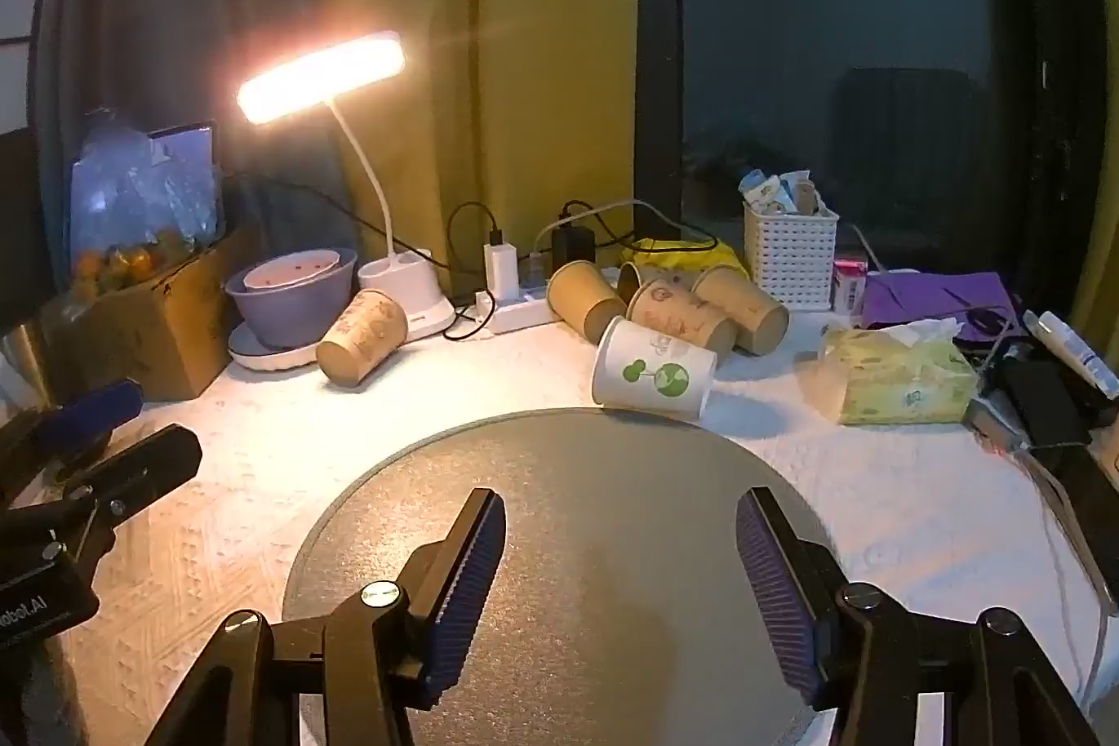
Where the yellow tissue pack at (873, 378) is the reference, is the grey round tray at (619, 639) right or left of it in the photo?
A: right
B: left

B

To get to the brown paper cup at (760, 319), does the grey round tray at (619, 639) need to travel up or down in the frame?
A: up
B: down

A

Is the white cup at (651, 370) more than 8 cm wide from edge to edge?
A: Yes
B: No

B

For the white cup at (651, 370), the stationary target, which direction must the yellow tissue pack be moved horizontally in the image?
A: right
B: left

B

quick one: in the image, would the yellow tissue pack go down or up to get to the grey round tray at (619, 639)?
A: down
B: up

A

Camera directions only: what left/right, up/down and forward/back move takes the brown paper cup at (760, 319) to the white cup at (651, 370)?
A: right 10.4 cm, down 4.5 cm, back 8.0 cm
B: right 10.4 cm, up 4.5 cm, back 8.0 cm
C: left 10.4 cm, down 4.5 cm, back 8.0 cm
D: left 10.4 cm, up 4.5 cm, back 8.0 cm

C

